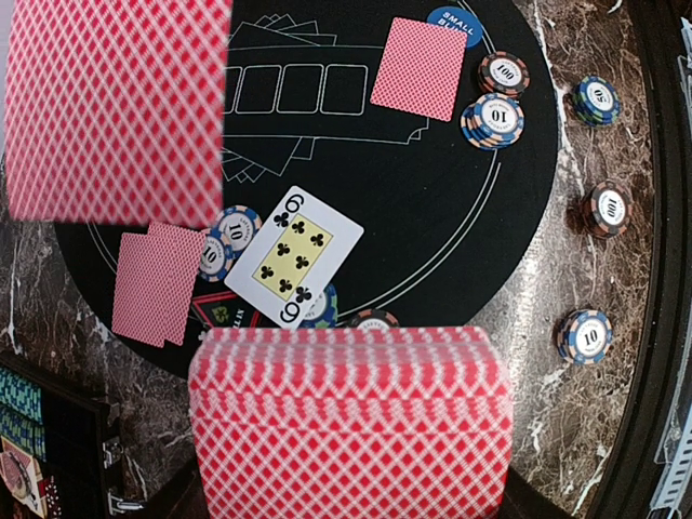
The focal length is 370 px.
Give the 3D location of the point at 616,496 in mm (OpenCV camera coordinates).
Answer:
(253, 212, 219)

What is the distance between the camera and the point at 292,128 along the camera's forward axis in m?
0.272

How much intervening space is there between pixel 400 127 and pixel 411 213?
6.7cm

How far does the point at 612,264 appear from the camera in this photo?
0.237 metres

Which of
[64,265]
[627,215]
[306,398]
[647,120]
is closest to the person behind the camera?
[306,398]

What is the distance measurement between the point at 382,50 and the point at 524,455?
1.124 ft

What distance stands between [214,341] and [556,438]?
285 millimetres

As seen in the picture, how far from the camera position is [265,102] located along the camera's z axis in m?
0.276

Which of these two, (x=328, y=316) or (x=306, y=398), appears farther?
(x=328, y=316)

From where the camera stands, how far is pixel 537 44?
0.825 ft

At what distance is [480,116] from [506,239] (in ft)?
0.300

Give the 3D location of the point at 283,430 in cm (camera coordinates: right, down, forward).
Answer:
(-1.0, 3.1, 6.2)

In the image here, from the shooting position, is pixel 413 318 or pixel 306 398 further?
pixel 413 318

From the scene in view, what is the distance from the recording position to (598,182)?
24.1 centimetres

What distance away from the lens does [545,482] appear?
0.232 metres

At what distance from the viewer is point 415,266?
0.835 feet

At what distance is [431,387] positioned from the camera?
0.192ft

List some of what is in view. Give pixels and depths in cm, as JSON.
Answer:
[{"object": "thick deck", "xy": [346, 423], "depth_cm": 6.0}, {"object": "blue round small-blind button", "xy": [453, 22], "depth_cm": 25.8}]
